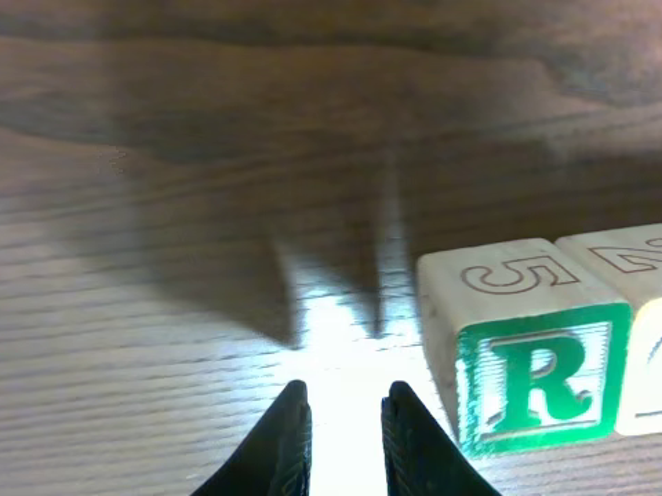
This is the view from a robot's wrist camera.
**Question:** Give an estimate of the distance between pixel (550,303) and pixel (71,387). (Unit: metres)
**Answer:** Approx. 0.107 metres.

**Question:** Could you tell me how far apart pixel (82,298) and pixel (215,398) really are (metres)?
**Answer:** Approx. 0.039 metres.

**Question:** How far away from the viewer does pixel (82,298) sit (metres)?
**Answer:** Approx. 0.099 metres.

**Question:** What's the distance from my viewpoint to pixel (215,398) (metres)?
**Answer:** Approx. 0.111 metres.

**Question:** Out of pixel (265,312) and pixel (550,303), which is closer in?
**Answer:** Pixel (550,303).

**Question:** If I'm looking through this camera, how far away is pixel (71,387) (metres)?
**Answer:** Approx. 0.108 metres.

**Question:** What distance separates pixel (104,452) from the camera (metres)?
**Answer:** Approx. 0.116 metres.

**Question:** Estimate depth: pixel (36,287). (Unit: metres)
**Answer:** Approx. 0.098 metres.

